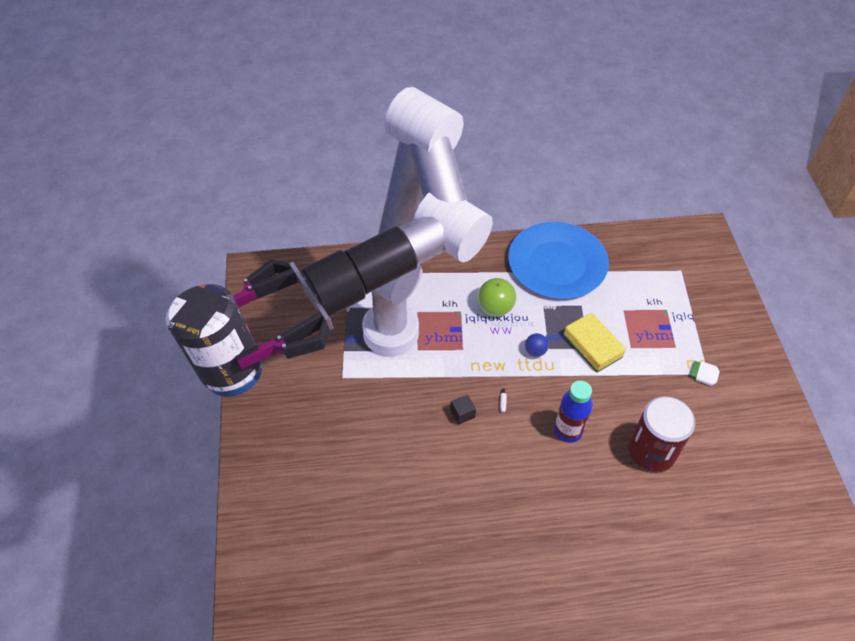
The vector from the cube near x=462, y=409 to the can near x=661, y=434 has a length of 0.3 metres.
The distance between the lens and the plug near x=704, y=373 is 1.3 metres.
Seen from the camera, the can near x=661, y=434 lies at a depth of 1.1 metres.
